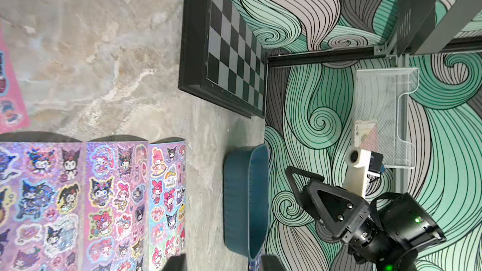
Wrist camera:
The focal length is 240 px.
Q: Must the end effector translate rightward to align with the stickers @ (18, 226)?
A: No
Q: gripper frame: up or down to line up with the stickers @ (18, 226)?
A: down
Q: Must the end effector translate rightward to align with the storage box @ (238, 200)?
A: Yes
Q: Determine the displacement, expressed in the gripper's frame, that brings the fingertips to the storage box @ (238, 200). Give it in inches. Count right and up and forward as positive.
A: (1.2, -10.4, 12.8)
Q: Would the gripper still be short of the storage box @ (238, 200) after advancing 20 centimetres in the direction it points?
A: Yes
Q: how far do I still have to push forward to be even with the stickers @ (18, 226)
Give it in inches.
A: 2.8
